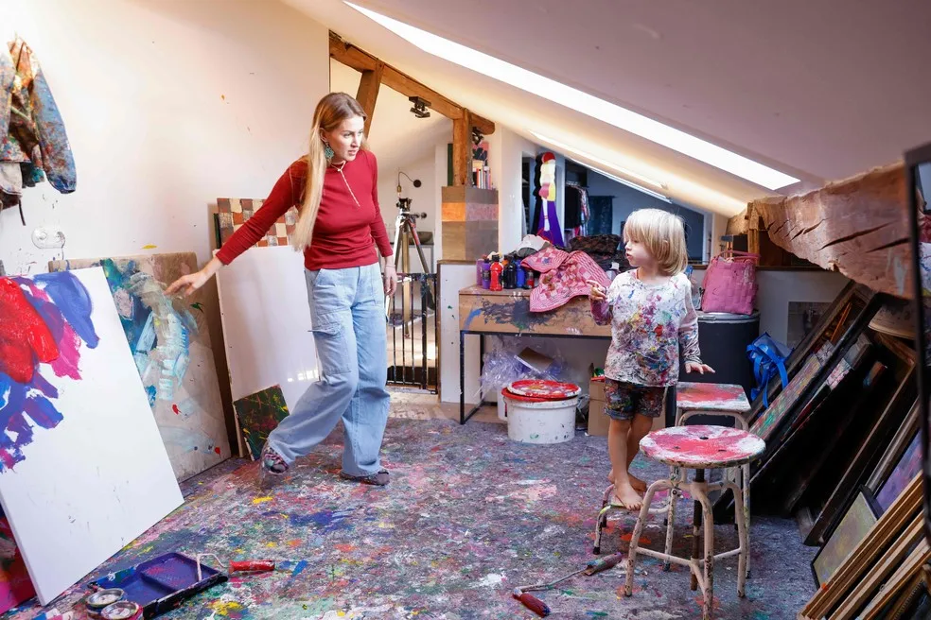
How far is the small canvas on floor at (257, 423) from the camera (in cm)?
342.4
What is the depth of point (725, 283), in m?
3.49
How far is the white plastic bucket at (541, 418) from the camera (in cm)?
359.4
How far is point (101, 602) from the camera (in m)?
2.01
